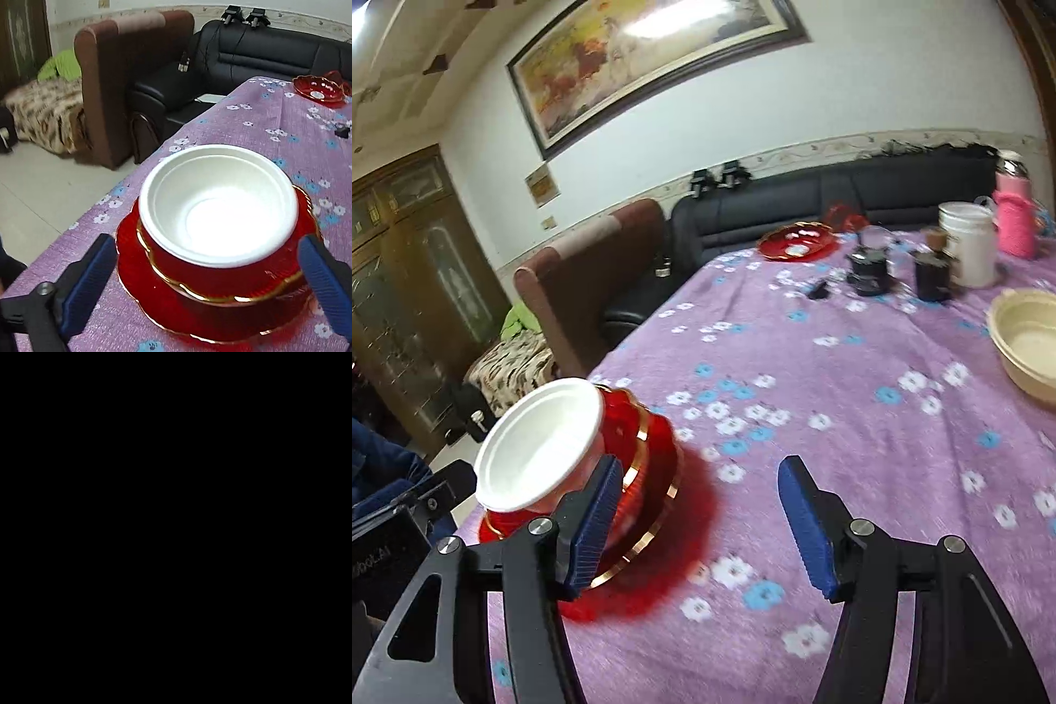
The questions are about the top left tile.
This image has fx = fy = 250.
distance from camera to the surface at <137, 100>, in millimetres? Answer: approximately 1383 millimetres
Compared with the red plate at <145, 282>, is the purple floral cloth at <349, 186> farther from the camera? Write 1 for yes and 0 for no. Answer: 1
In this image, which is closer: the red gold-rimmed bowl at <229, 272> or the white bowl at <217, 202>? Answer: the red gold-rimmed bowl
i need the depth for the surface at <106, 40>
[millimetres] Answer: approximately 1099 millimetres
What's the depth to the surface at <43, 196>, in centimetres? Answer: approximately 148.3 centimetres
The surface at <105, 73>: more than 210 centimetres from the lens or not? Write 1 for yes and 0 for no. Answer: 0
